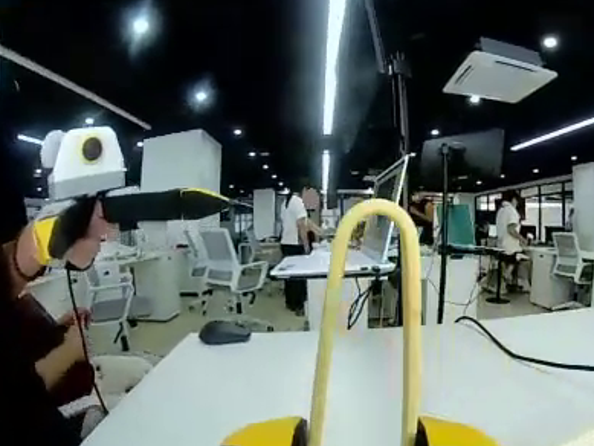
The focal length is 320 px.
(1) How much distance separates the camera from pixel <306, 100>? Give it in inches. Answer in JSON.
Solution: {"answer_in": 159.4}
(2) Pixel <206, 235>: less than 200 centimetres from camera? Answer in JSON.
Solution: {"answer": false}
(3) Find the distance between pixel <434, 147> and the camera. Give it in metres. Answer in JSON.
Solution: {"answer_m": 1.835}
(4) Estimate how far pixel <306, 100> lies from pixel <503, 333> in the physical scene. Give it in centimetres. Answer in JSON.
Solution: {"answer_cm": 402.3}
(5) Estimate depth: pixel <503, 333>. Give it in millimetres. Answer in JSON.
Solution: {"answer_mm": 483}
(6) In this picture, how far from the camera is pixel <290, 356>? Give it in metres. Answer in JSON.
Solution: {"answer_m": 0.473}
